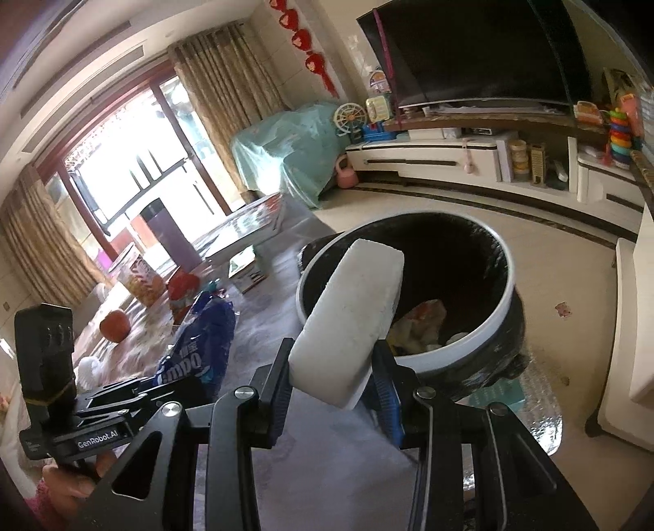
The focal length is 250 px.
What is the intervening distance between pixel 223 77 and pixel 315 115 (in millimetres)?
1176

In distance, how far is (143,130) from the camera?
218.6cm

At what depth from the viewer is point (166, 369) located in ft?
0.496

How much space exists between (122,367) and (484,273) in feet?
1.985

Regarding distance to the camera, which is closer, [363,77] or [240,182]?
[363,77]

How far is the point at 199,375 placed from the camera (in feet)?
0.527

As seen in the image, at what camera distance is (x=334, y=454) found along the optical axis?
14.7 centimetres

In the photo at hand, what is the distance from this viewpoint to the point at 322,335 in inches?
3.78

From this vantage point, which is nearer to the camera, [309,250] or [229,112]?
[309,250]

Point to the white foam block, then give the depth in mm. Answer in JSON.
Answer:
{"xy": [348, 322], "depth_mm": 99}

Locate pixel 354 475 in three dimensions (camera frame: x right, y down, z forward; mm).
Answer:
(16, 136, 137)

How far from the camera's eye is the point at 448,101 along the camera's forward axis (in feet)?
3.229

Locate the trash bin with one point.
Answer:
(505, 294)

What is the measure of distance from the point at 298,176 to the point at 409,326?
1571 mm

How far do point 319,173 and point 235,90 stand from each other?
4.622ft

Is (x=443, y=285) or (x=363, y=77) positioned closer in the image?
(x=443, y=285)

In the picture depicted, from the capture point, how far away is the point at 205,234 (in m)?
0.697

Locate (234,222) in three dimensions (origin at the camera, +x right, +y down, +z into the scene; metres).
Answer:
(-0.227, -0.138, 0.552)

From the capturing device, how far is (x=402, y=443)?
0.061 m
